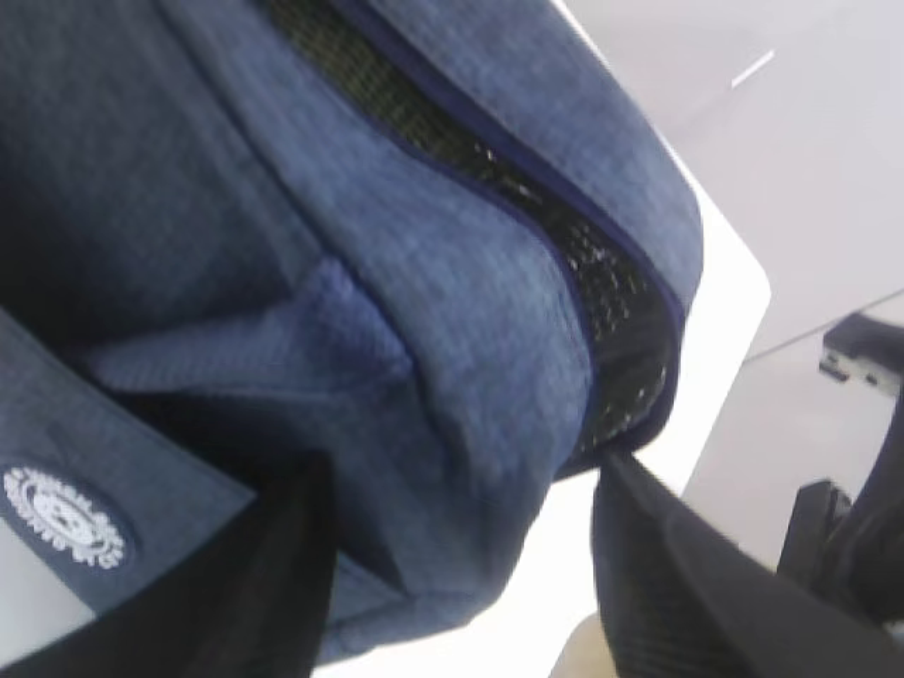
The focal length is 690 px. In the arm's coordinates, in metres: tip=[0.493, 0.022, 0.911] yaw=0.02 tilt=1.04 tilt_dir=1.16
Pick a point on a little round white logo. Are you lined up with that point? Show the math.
Little round white logo: pixel (54, 509)
Where the gripper would land, going straight down: (465, 499)
Error right in the image ≈ -0.055 m
Error up in the image ≈ 0.003 m
Image right, in the arm's axes = (cos(yaw), sin(yaw)) = (cos(0.02), sin(0.02)) = (1.000, 0.020)
Image up, in the arm's axes = (-sin(yaw), cos(yaw)) = (-0.020, 1.000)
Move = error right × image right + error up × image up = -0.055 × (1.000, 0.020) + 0.003 × (-0.020, 1.000) = (-0.055, 0.002) m
Goal = tip + move = (0.493, 0.022) + (-0.055, 0.002) = (0.438, 0.024) m
Length of the move = √((-0.055)² + 0.002²) = 0.055 m
Lined up (within 0.02 m)? 0.055 ≥ 0.02, so no
